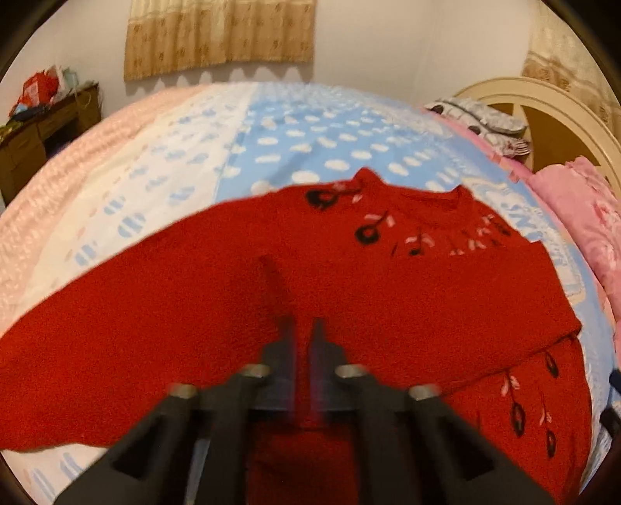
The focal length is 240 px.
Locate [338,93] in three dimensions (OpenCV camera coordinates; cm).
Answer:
(13.7, -66.7, 74.2)

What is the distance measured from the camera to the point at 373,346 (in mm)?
126

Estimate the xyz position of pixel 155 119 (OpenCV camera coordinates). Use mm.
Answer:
(-338, -332, 389)

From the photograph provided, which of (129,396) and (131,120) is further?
(131,120)

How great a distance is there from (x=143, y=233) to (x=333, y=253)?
16.2cm

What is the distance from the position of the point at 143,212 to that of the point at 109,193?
87 mm

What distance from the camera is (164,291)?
13.1 cm

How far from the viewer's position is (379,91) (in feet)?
5.001

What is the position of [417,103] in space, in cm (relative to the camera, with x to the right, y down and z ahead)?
(95.9, -135.9, 148.3)

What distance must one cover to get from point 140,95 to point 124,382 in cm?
224.3

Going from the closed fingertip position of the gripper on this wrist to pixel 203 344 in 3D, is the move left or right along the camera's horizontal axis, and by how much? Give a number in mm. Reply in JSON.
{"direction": "left", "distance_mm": 52}

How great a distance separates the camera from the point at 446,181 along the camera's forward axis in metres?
0.292

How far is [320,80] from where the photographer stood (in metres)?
1.461

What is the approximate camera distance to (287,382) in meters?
0.079

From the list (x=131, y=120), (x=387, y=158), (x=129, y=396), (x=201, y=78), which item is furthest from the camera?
(x=201, y=78)

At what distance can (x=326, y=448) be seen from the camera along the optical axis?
0.285 feet

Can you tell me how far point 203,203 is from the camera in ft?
0.645

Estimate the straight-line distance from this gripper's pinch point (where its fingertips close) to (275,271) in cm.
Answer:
4.1

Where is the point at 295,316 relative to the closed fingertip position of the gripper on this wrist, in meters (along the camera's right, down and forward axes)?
(-0.004, -0.006, 0.001)

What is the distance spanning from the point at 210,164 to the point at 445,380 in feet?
0.983

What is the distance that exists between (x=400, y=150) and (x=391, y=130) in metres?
0.141

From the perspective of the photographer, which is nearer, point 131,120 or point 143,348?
point 143,348

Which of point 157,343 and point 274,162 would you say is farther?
point 274,162

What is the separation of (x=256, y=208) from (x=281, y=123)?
275mm

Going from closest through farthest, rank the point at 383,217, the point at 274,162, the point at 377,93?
the point at 383,217, the point at 274,162, the point at 377,93

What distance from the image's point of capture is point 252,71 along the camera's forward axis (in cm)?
134.6

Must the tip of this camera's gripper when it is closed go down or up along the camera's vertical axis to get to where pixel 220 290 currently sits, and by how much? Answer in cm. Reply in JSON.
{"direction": "up", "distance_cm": 2.0}
